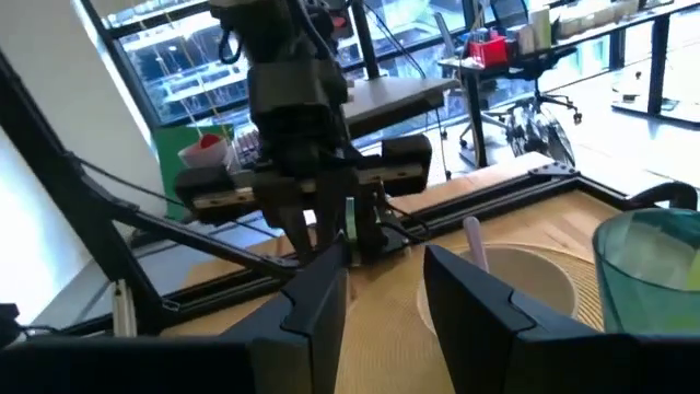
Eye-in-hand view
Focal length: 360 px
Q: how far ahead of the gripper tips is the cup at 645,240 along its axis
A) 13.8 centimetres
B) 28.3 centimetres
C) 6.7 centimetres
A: A
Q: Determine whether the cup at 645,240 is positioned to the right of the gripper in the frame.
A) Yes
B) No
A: A
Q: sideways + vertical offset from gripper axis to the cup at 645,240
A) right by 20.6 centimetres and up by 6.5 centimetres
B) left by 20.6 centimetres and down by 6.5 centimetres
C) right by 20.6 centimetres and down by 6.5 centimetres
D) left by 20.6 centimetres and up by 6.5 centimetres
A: C
